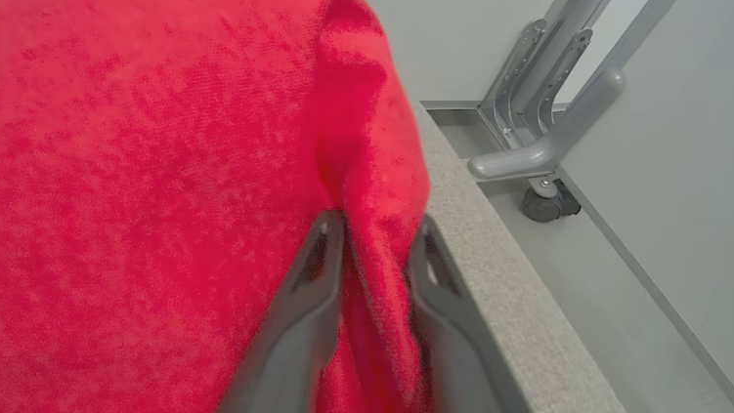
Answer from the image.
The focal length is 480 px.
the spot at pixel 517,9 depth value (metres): 0.661
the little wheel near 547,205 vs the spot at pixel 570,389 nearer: spot at pixel 570,389
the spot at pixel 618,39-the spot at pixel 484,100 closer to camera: spot at pixel 618,39
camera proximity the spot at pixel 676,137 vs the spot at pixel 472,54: spot at pixel 676,137
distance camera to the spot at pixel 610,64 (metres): 0.608
